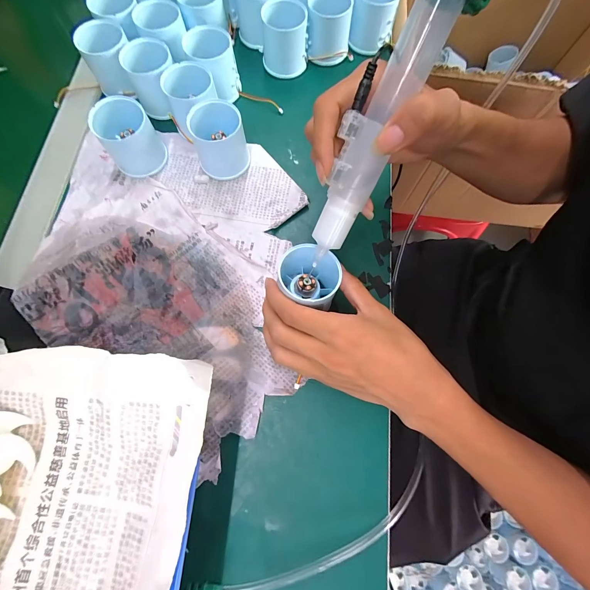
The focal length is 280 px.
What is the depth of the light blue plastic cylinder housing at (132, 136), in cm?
28.9
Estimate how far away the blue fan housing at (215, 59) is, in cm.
31.9
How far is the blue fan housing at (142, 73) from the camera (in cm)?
31.2
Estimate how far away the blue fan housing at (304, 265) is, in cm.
24.8
